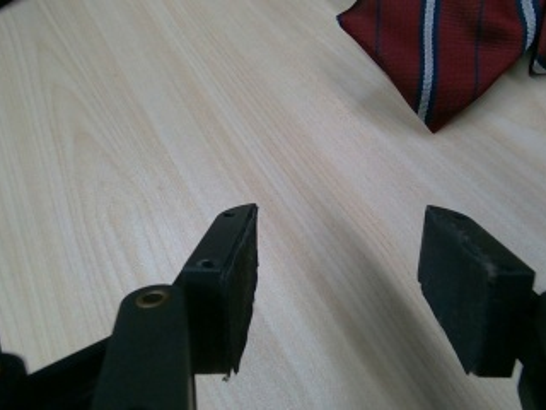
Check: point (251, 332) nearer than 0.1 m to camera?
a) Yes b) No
b) No
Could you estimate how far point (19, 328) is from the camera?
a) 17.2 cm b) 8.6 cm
a) 17.2 cm
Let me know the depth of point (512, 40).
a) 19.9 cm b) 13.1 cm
b) 13.1 cm
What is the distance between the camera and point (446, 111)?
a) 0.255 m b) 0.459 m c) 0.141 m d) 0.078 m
c) 0.141 m
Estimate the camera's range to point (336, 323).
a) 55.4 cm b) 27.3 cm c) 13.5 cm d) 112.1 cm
c) 13.5 cm
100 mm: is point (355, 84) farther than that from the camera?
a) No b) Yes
b) Yes
